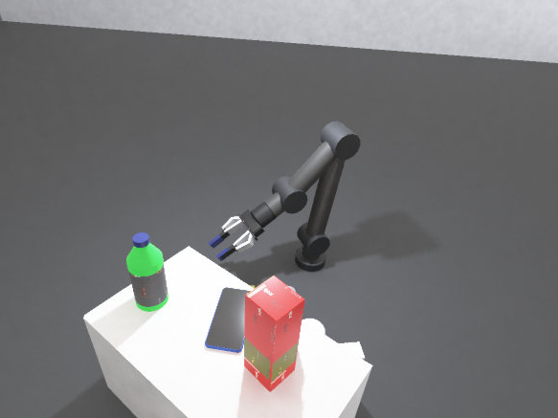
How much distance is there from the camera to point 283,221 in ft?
5.031

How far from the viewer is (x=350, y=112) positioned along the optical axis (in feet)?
8.009

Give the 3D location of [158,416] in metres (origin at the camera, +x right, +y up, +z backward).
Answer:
(-0.238, -0.410, -0.784)

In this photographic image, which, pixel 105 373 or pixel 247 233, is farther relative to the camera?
pixel 247 233

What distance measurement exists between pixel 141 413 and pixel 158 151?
4.277 ft

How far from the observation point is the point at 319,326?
3.329ft

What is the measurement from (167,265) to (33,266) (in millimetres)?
616

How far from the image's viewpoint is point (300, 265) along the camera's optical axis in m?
1.324

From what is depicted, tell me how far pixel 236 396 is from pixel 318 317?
514 millimetres

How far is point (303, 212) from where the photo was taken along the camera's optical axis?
158.6 centimetres

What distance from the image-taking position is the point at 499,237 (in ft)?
5.030

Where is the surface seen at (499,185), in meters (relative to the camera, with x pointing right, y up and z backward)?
(1.002, 0.109, -1.847)

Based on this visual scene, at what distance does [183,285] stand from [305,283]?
0.493 metres

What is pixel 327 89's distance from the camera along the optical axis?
2.746m

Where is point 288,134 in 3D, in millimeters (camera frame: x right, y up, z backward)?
(51, 400, -2147)

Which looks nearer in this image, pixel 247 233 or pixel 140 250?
pixel 140 250

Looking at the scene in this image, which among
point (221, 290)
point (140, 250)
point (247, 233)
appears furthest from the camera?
point (247, 233)

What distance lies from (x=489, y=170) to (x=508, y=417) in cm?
128.2

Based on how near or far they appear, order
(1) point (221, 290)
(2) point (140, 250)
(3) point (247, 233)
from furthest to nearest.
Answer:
(3) point (247, 233), (1) point (221, 290), (2) point (140, 250)

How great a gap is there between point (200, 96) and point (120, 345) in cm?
201.9

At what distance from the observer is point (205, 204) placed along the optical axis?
5.225 ft

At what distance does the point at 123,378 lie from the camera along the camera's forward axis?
822 millimetres
